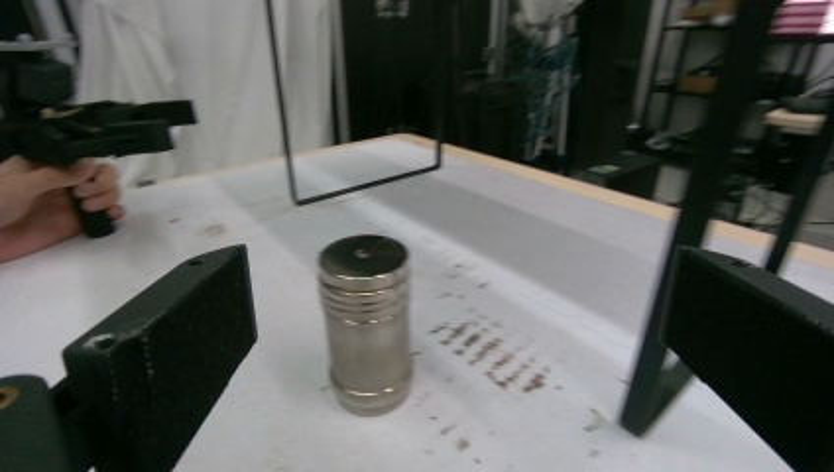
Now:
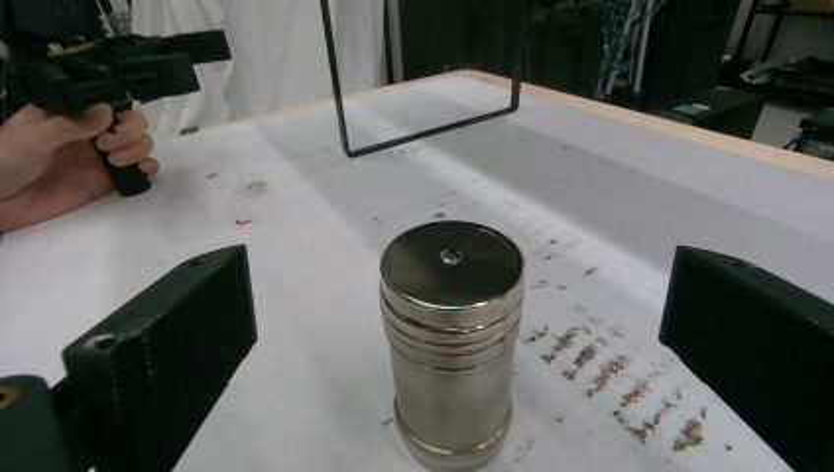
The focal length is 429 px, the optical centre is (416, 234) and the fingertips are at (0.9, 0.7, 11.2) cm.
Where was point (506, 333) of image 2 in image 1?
[398, 298]
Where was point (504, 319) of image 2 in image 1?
[396, 286]
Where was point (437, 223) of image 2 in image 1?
[357, 236]
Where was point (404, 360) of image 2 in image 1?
[334, 322]
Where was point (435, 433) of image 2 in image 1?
[357, 379]
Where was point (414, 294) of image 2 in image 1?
[340, 272]
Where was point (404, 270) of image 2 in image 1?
[333, 261]
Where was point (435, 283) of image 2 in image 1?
[353, 266]
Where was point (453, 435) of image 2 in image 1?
[368, 379]
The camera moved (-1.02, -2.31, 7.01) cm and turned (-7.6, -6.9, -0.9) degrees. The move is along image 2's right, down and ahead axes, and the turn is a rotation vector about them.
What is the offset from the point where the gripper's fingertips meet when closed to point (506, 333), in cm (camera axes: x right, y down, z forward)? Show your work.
Same point in image 1: (398, 298)
Lens distortion: small
Corrected for the turn = (398, 298) rotated by (7.6, 6.9, 0.9) degrees = (449, 241)
Parallax in y = 241 - 333 = -92 px
Pixels from centre = 241 - 234 = 7 px
Depth = (focal length · move down - pixels from centre · move ahead) / parallax = (429 · (-2.31) - 7 · 7.01) / (-92) = (-990.99 - 49.07) / (-92) = -1040.06 / (-92) = 11.3 cm
Right of the camera = (x - centre x) · depth / focal length = (506 - 416) · 11.3 / 429 = 2.4 cm
Down from the camera = (y - centre y) · depth / focal length = (333 - 234) · 11.3 / 429 = 2.6 cm
Offset = (right, down, depth) - fingertips = (2.4, 2.6, 11.3) - (0.9, 0.7, 11.2) = (1.5, 1.9, 0.1) cm
Between the fingers? no
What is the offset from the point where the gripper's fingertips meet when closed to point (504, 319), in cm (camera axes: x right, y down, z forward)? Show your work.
Same point in image 1: (396, 286)
Lens distortion: small
Corrected for the turn = (396, 286) rotated by (7.6, 6.9, 0.9) degrees = (447, 229)
Parallax in y = 229 - 319 = -90 px
Pixels from centre = 229 - 234 = -5 px
Depth = (focal length · move down - pixels from centre · move ahead) / parallax = (429 · (-2.31) - (-5) · 7.01) / (-90) = (-990.99 - (-35.05)) / (-90) = -955.94 / (-90) = 10.6 cm
Right of the camera = (x - centre x) · depth / focal length = (504 - 416) · 10.6 / 429 = 2.2 cm
Down from the camera = (y - centre y) · depth / focal length = (319 - 234) · 10.6 / 429 = 2.1 cm
Offset = (right, down, depth) - fingertips = (2.2, 2.1, 10.6) - (0.9, 0.7, 11.2) = (1.3, 1.4, -0.6) cm
Between the fingers? maybe
